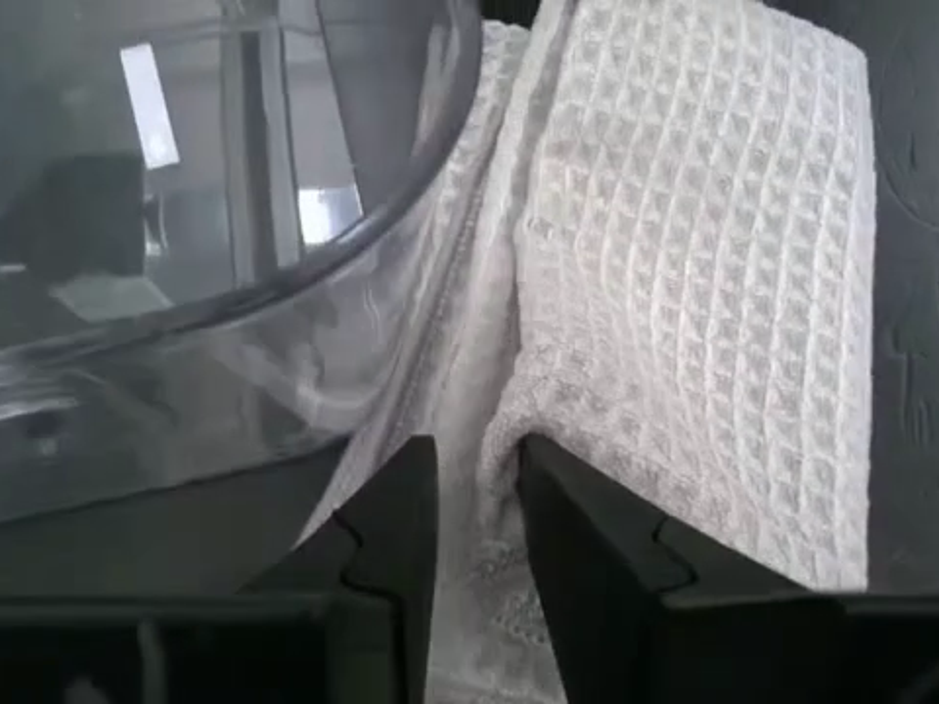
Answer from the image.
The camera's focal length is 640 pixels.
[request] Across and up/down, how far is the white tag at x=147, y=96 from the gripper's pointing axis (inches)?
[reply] Left by 3.6 in / up by 2.6 in
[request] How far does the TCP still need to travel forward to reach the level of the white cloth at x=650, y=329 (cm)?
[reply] Roughly 3.4 cm
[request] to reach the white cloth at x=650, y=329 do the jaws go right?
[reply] Yes
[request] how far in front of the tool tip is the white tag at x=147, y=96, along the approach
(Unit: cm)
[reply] Roughly 10.5 cm
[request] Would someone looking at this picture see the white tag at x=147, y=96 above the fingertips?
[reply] Yes
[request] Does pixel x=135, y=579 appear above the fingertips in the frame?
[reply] No
